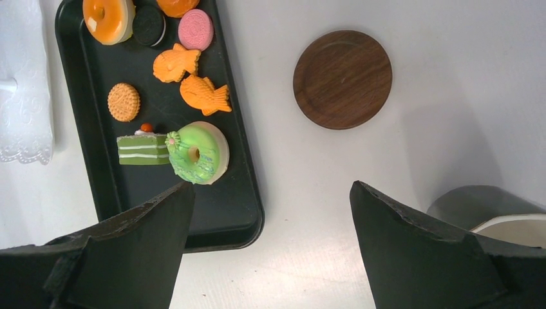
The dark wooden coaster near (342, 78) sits 251 mm from the camera.
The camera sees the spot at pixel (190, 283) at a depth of 349 mm.
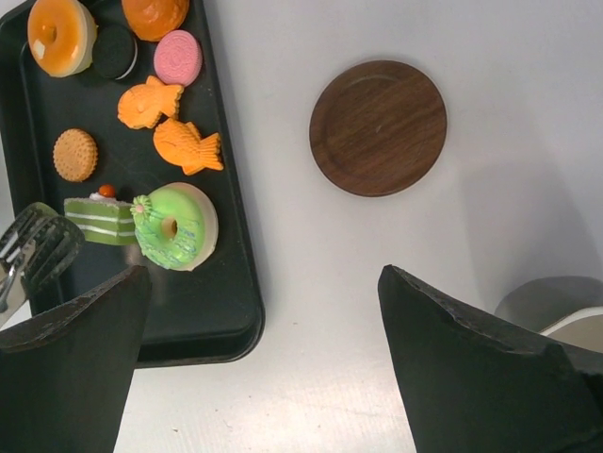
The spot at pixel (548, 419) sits 64 mm from the camera.
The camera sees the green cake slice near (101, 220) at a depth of 321 mm.
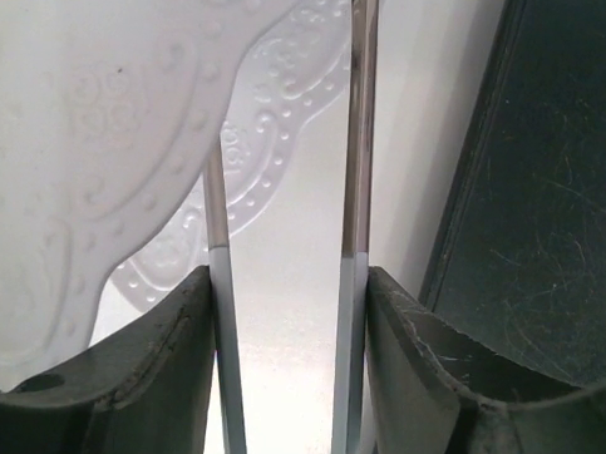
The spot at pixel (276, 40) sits 206 mm from the camera.
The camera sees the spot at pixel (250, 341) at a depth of 244 mm.
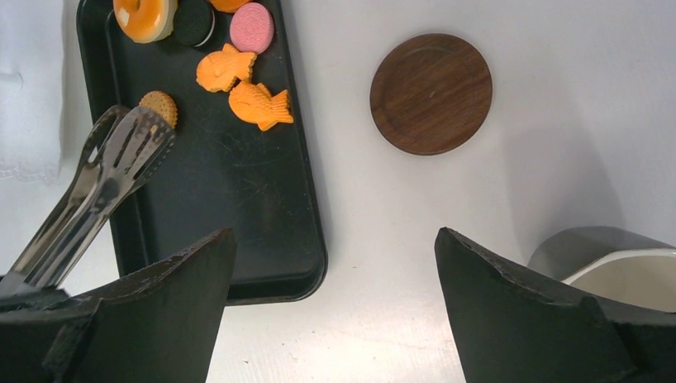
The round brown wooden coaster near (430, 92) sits 261 mm from the camera.
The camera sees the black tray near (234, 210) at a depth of 340 mm.
